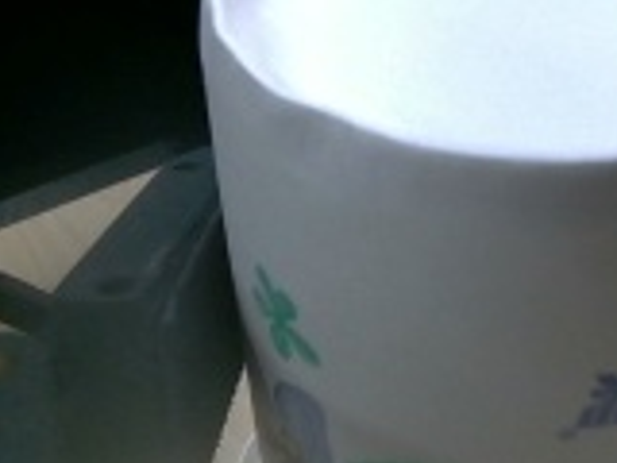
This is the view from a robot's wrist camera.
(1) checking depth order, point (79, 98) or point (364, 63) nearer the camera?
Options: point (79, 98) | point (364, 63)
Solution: point (364, 63)
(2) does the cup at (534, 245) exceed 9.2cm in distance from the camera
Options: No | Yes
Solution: No
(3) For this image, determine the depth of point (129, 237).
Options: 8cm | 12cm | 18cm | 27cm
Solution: 8cm
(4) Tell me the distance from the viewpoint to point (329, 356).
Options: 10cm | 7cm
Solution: 7cm
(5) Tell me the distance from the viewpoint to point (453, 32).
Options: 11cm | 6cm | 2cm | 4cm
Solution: 6cm
